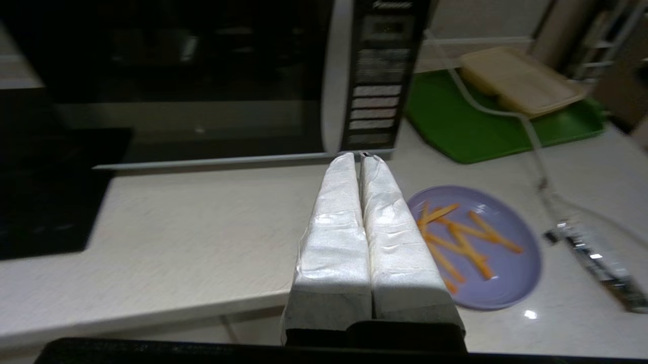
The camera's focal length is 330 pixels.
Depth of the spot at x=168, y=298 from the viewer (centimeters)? 40.5 cm
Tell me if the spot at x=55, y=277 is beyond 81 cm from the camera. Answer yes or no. no
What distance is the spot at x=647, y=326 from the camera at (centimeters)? 40.2 cm
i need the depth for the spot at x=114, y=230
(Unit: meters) 0.466 m
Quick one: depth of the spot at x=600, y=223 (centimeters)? 49.5 cm
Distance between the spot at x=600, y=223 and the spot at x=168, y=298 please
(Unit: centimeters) 63.6 cm
